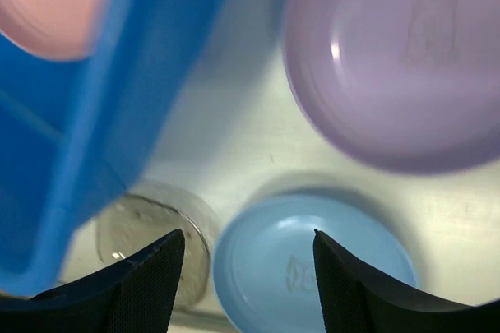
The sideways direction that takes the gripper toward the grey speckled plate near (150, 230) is left.
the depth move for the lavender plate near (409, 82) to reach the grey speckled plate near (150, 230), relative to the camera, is farther
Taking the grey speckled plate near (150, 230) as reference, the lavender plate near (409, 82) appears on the right side in the photo.
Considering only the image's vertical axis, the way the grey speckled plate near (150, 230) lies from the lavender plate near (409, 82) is down.
